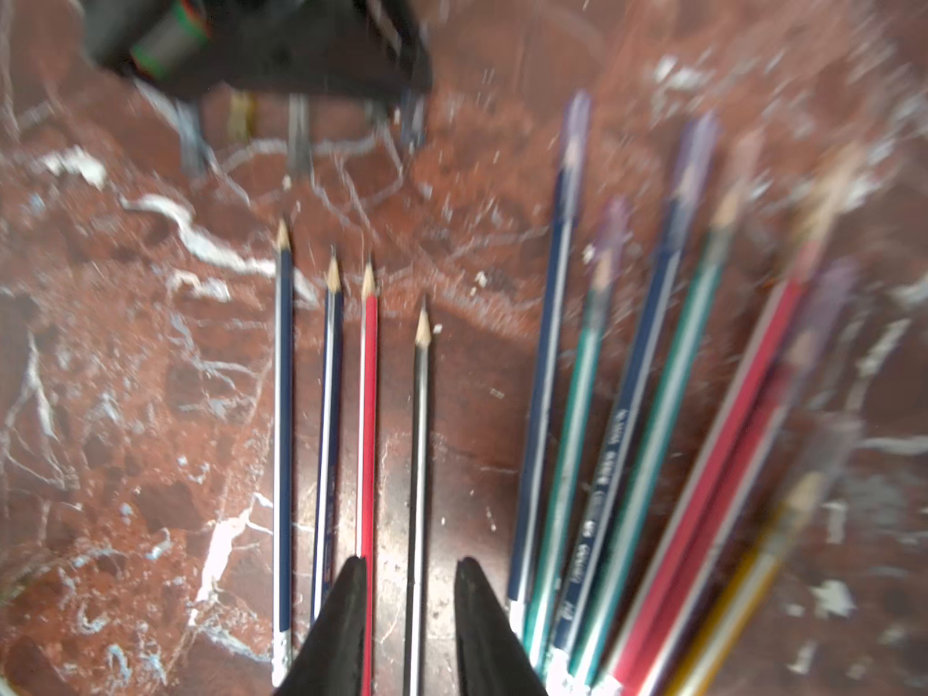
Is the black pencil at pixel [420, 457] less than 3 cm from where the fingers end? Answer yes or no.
No
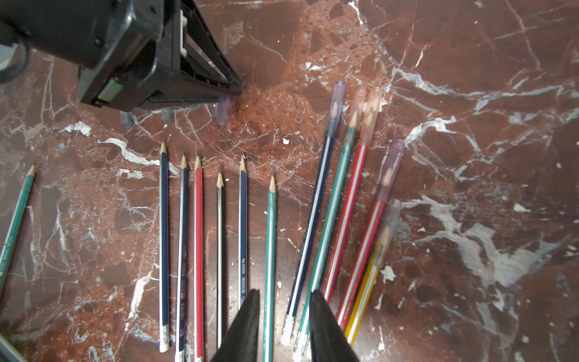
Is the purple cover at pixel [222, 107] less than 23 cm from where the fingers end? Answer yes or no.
Yes
